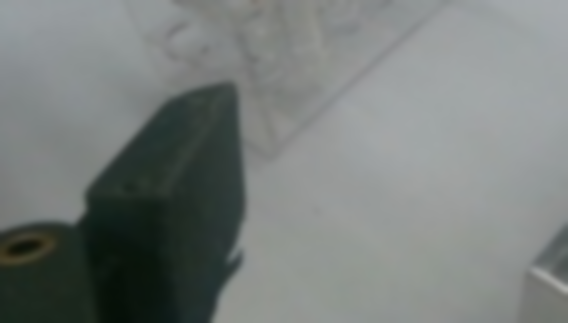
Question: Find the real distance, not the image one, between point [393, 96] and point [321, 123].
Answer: 36 mm.

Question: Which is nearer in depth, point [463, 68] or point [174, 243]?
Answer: Point [174, 243].

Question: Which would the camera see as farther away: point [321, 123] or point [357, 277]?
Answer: Point [321, 123].

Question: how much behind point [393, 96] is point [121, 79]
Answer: 48 mm.

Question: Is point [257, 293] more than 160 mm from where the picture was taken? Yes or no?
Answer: Yes.

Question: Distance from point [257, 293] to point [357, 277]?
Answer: 36 mm.

